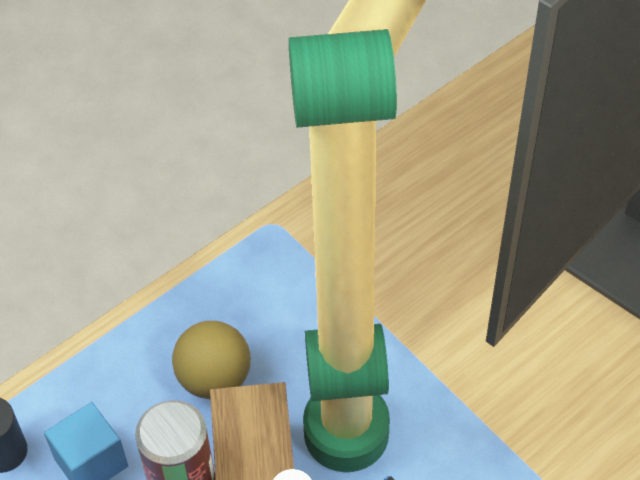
### Could you tell me whether the ball would fit into a gap 100 millimetres wide? (Y/N)
Y

### Find the distance between the ball and the camera.
1149 millimetres

### What depth would a depth sensor at the camera report for the block near (86,446)?
1117 millimetres

